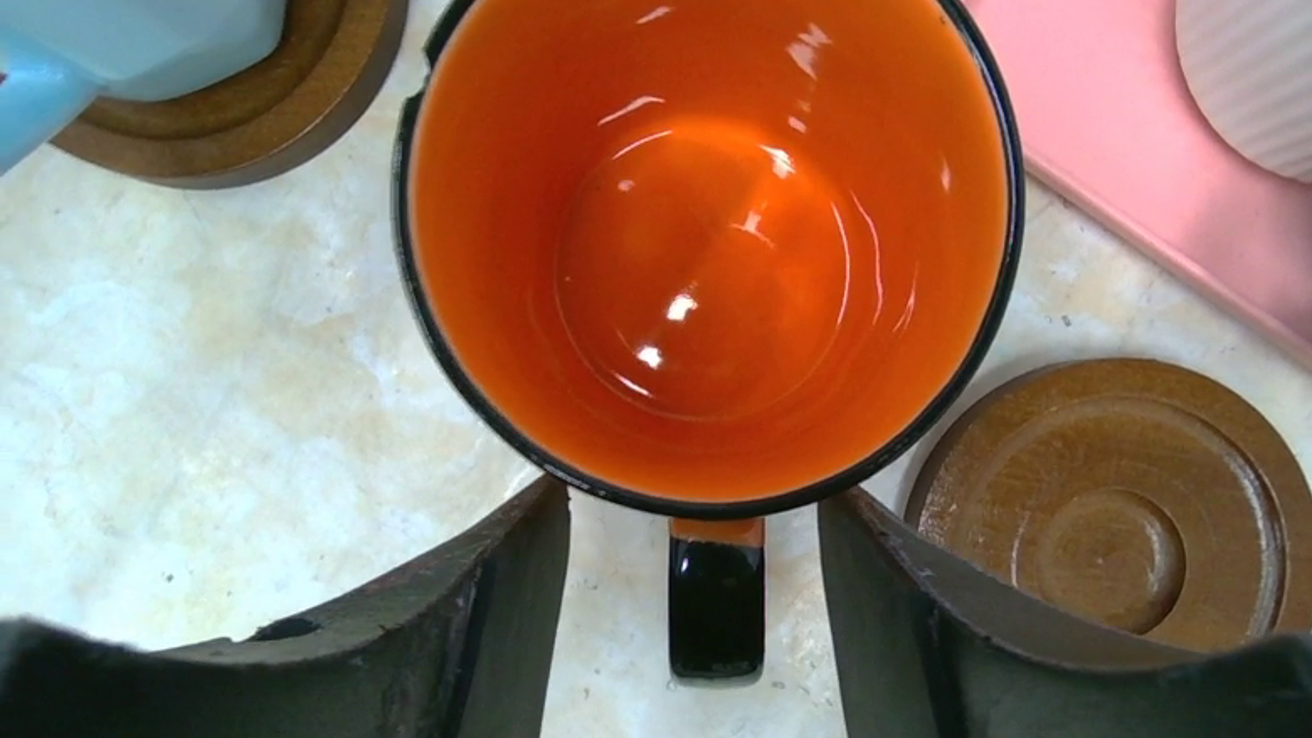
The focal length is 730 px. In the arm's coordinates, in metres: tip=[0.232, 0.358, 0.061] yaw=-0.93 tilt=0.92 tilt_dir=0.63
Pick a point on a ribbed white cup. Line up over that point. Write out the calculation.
Ribbed white cup: at (1299, 47)
Going straight down, the gripper lands at: (694, 488)
Gap right in the picture ≈ 0.133 m
Gap up in the picture ≈ 0.097 m
Picture right, in the arm's axes = (cos(yaw), sin(yaw)) = (cos(-0.93), sin(-0.93)) = (0.598, -0.802)
Picture up, in the arm's axes = (-sin(yaw), cos(yaw)) = (0.802, 0.598)
Move = gap right · picture right + gap up · picture up = 0.133 · (0.598, -0.802) + 0.097 · (0.802, 0.598) = (0.157, -0.049) m
New position = tip + move = (0.232, 0.358) + (0.157, -0.049) = (0.389, 0.309) m
Length of the move = √(0.157² + (-0.049)²) = 0.164 m
Lined up to begin with (within 0.02 m)? 0.164 ≥ 0.02, so no
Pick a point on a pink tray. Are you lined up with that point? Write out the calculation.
Pink tray: at (1240, 227)
Going straight down, the gripper lands at: (694, 488)
Gap right in the picture ≈ 0.147 m
Gap up in the picture ≈ 0.067 m
Picture right, in the arm's axes = (cos(yaw), sin(yaw)) = (cos(-0.93), sin(-0.93)) = (0.598, -0.802)
Picture up, in the arm's axes = (-sin(yaw), cos(yaw)) = (0.802, 0.598)
Move = gap right · picture right + gap up · picture up = 0.147 · (0.598, -0.802) + 0.067 · (0.802, 0.598) = (0.142, -0.078) m
New position = tip + move = (0.232, 0.358) + (0.142, -0.078) = (0.374, 0.280) m
Length of the move = √(0.142² + (-0.078)²) = 0.162 m
Lined up (within 0.02 m)? 0.162 ≥ 0.02, so no
